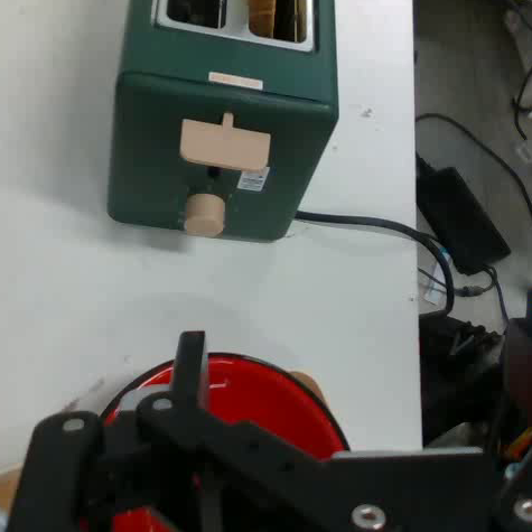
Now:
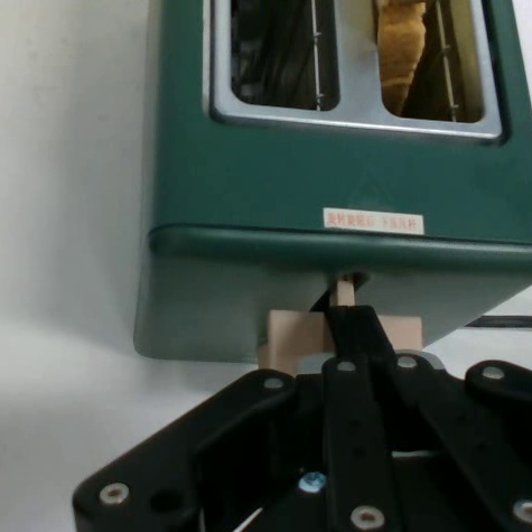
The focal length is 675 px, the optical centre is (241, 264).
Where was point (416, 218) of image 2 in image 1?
[259, 82]
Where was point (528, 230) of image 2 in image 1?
[320, 94]
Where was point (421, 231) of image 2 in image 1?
[261, 88]
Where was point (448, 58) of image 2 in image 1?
[296, 19]
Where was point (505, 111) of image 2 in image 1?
[317, 38]
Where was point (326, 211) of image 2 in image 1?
[211, 73]
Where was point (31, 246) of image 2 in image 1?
[43, 150]
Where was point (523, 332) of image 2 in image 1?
[373, 231]
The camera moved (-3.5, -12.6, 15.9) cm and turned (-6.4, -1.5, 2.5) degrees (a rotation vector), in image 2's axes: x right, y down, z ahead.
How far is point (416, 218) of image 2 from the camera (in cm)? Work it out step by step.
Same point in image 1: (259, 82)
Lens distortion: small
Without the rotation = (259, 82) rotated by (6.4, 1.5, -2.5) degrees = (268, -3)
Disparity in y = -3 - 218 = -221 px
Pixels from centre = -3 - 264 = -267 px
Depth = (focal length × move down - pixels from centre × move ahead) / disparity = (675 × (-12.6) - (-267) × 15.9) / (-221) = (-8505 - (-4245.3)) / (-221) = -4259.7 / (-221) = 19.3 cm
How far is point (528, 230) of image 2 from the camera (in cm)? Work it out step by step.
Same point in image 1: (320, 94)
Lens distortion: small
Without the rotation = (320, 94) rotated by (6.4, 1.5, -2.5) degrees = (332, 7)
Disparity in y = 7 - 230 = -223 px
Pixels from centre = 7 - 264 = -257 px
Depth = (focal length × move down - pixels from centre × move ahead) / disparity = (675 × (-12.6) - (-257) × 15.9) / (-223) = (-8505 - (-4086.3)) / (-223) = -4418.7 / (-223) = 19.8 cm
